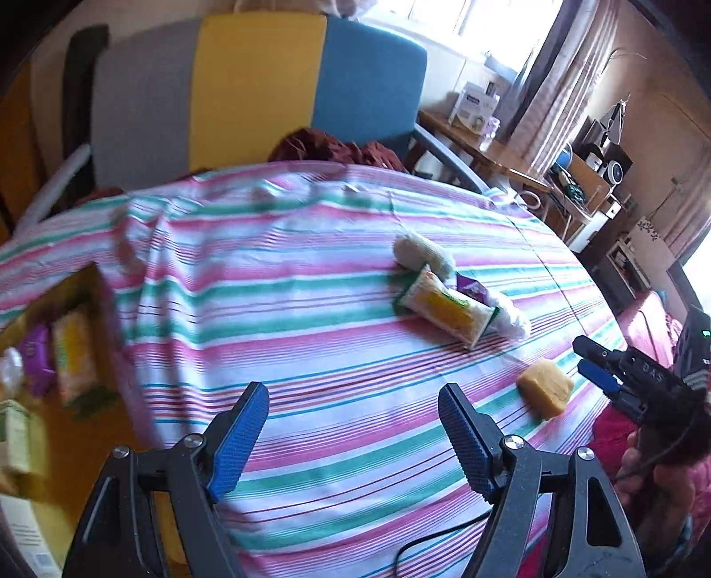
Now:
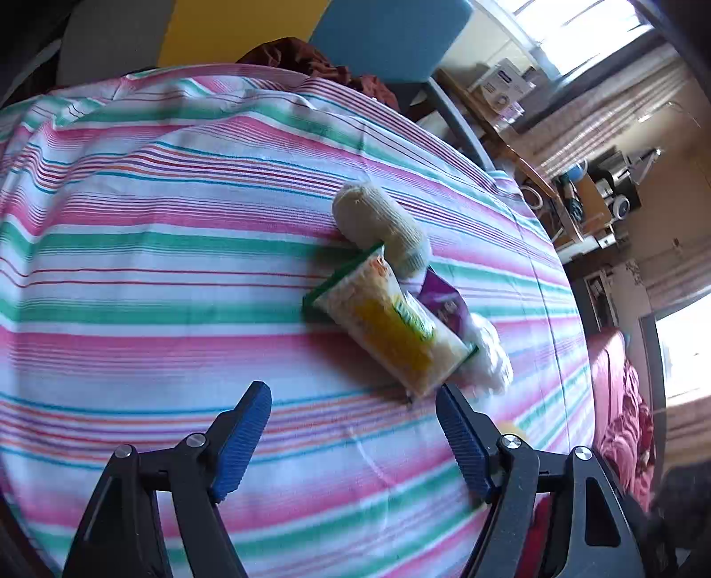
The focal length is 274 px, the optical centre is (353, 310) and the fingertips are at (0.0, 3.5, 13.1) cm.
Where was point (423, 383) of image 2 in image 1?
[472, 335]
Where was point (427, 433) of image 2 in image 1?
[484, 369]
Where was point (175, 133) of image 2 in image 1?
[281, 221]
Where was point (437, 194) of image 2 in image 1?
[449, 226]
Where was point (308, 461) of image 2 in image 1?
[418, 388]
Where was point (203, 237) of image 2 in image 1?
[326, 279]
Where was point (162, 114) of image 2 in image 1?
[259, 208]
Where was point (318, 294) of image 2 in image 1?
[399, 298]
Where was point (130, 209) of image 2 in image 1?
[272, 268]
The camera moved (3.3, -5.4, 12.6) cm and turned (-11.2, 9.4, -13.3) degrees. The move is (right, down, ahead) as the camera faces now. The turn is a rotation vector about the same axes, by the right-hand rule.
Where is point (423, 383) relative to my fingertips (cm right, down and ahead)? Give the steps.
Match in image 1: (472, 335)
Lens distortion: small
With the camera's turn undone = (472, 335) rotated by (11.2, -9.4, 13.3) degrees = (419, 302)
Shift in y = 302 - 383 = -81 px
Pixels from centre = 302 - 310 = -8 px
Depth = (focal length * move down - pixels from centre * move ahead) / shift = (274 * (-5.4) - (-8) * 12.6) / (-81) = (-1479.6 - (-100.8)) / (-81) = -1378.8 / (-81) = 17.0 cm
Right of the camera ≈ 4.6 cm
Down from the camera ≈ 4.8 cm
Offset = (right, down, depth) - fingertips = (4.6, 4.8, 17.0) - (0.0, 3.5, 13.1) = (4.6, 1.3, 3.9) cm
Between the fingers? no
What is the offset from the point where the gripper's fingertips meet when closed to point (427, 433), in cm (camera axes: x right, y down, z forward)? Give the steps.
Match in image 1: (484, 369)
Lens distortion: large, but it has little effect on this depth
With the camera's turn undone = (484, 369) rotated by (11.2, -9.4, 13.3) degrees = (420, 334)
Shift in y = 334 - 433 = -99 px
Pixels from centre = 334 - 310 = 24 px
Depth = (focal length * move down - pixels from centre * move ahead) / shift = (274 * (-5.4) - 24 * 12.6) / (-99) = (-1479.6 - 302.4) / (-99) = -1782 / (-99) = 18.0 cm
Right of the camera ≈ 5.4 cm
Down from the camera ≈ 8.9 cm
Offset = (right, down, depth) - fingertips = (5.4, 8.9, 18.0) - (0.0, 3.5, 13.1) = (5.4, 5.4, 4.9) cm
Between the fingers? no
